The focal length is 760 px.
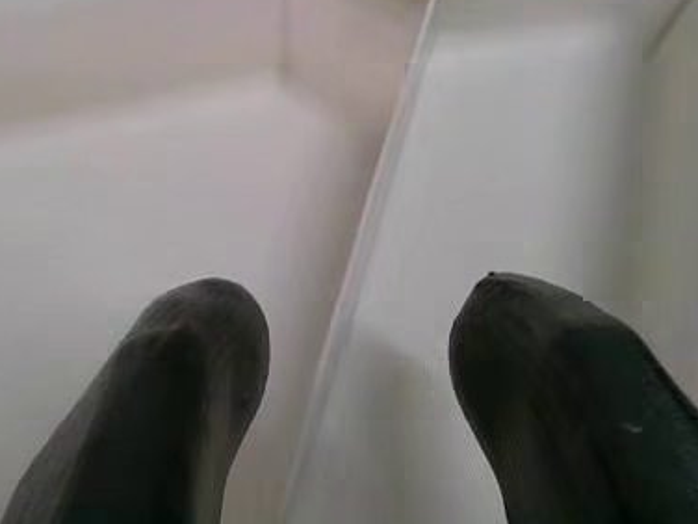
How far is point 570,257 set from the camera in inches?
5.62

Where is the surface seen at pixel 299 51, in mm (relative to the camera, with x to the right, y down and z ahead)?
(-11, -47, 170)

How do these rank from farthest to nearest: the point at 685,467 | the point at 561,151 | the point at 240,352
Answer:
the point at 561,151 > the point at 240,352 > the point at 685,467

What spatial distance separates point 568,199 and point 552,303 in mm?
71

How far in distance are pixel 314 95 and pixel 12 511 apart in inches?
4.90

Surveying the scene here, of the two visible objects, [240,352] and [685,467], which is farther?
[240,352]

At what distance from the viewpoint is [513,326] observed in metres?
0.08

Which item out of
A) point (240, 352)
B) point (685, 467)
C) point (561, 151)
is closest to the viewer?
point (685, 467)

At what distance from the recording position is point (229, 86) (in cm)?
17.2

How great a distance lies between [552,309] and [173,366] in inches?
1.57

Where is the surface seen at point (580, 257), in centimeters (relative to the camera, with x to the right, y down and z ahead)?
(4.2, -0.1, 14.3)

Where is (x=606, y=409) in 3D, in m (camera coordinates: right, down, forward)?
(0.022, 0.013, 0.066)

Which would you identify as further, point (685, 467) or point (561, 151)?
point (561, 151)

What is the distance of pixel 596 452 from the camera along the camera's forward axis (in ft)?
0.21

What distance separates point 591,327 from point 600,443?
0.046ft

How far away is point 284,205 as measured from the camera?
15.6cm

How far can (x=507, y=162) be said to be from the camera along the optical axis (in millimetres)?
154

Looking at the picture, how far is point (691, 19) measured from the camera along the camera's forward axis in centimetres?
16.3

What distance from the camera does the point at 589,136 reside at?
6.23 inches

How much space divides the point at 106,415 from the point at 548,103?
12.4 cm

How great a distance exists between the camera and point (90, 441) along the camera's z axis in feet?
0.21
